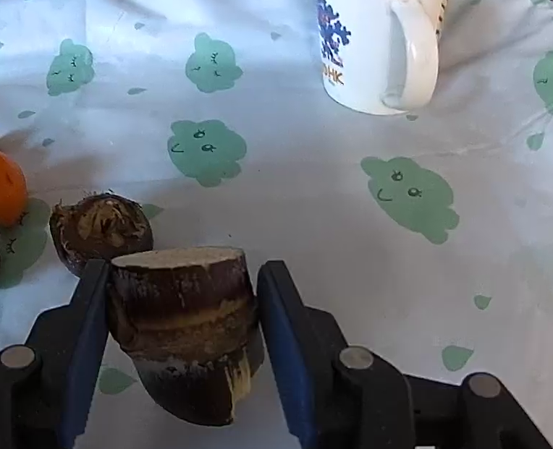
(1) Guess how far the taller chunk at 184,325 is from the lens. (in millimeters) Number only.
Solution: 103
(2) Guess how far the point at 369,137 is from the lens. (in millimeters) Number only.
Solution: 264
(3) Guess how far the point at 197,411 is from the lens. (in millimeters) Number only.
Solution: 112
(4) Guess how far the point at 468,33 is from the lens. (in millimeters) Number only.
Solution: 315
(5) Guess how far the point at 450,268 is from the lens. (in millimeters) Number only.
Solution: 193
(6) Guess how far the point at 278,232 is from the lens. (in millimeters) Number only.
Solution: 208
